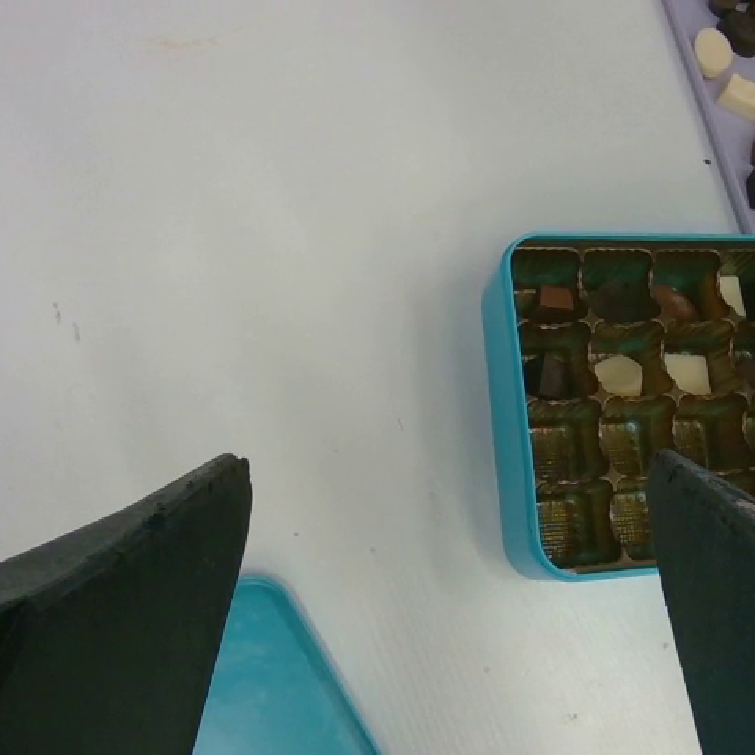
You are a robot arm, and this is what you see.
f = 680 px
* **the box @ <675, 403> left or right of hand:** Right.
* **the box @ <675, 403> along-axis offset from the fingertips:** 5.7 inches.
